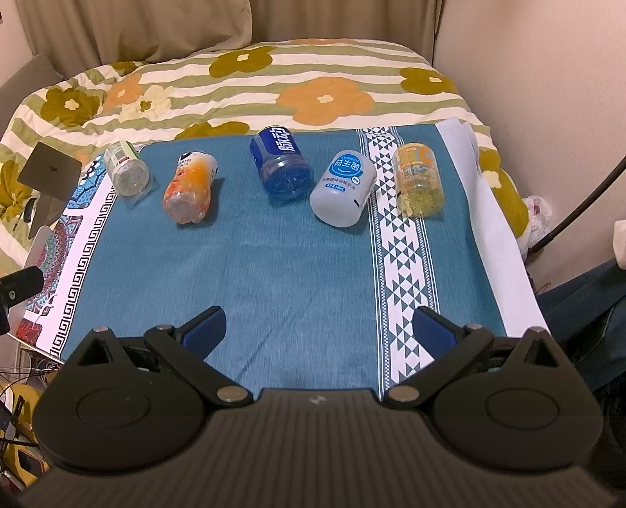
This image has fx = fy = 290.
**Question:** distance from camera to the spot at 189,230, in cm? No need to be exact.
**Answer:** 35 cm, roughly.

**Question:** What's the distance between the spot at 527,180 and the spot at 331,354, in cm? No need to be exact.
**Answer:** Roughly 86 cm in a straight line.

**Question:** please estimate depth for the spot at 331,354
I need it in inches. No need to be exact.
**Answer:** Somewhere near 11 in.

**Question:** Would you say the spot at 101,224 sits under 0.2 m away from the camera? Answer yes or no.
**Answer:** No.

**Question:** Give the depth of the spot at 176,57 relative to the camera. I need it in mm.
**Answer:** Depth: 1206 mm.

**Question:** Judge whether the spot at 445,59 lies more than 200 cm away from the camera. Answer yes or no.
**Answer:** No.

